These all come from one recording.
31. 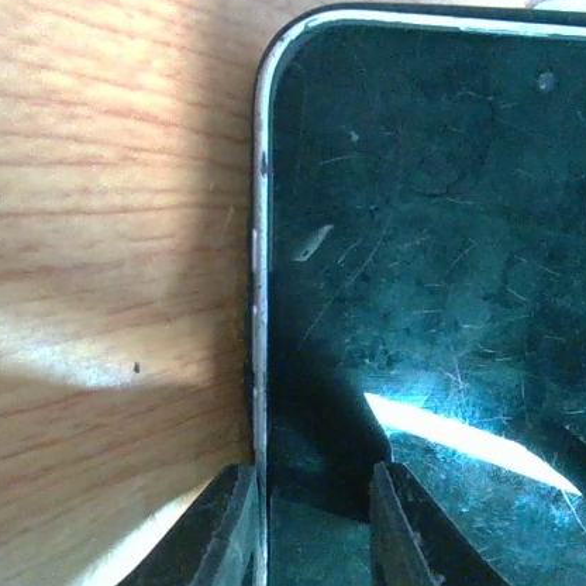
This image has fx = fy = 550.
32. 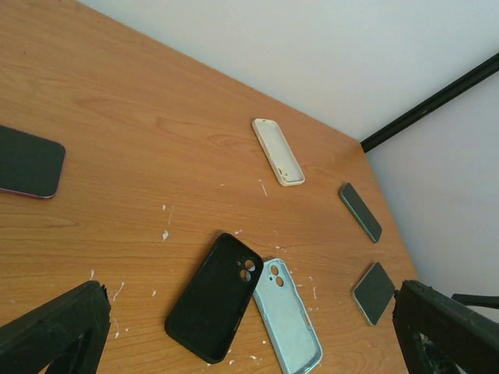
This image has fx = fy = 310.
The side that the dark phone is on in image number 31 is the right.
